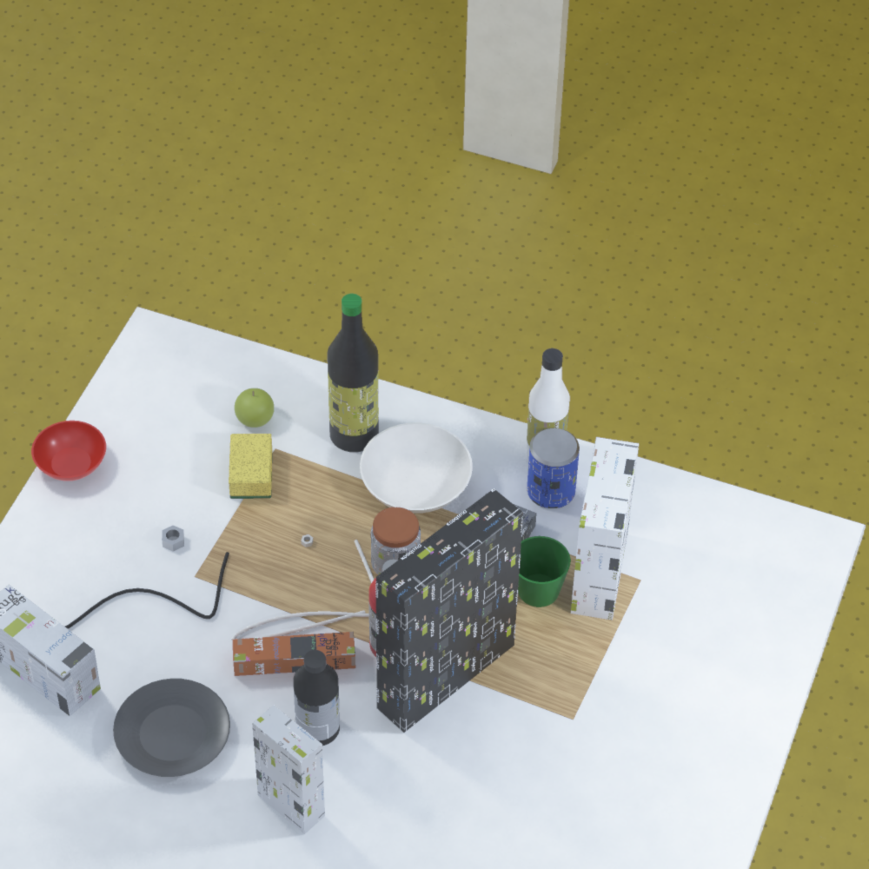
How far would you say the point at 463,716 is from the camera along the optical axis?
11.344ft

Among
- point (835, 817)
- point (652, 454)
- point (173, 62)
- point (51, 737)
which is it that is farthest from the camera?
point (173, 62)

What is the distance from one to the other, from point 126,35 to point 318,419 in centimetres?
177.2

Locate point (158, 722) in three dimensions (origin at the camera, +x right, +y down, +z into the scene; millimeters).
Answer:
(-388, 405, 3440)

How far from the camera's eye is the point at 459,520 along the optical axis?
328.2 centimetres

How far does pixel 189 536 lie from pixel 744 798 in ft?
2.986

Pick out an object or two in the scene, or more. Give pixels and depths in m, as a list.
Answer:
- bottle [353,381]: 3.635 m
- plate [171,727]: 3.434 m

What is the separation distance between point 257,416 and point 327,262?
1.156m

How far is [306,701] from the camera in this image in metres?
3.340

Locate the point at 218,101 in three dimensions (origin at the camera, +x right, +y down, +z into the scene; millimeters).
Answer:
(-455, -702, 5158)

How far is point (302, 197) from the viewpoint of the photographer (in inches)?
196.01

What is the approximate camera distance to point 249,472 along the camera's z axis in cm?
368.0

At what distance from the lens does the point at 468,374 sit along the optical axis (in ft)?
15.356

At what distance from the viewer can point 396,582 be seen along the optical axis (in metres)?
3.214

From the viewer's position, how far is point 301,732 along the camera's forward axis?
3.222m

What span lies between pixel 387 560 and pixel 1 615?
1.832 ft

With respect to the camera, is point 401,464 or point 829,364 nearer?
point 401,464
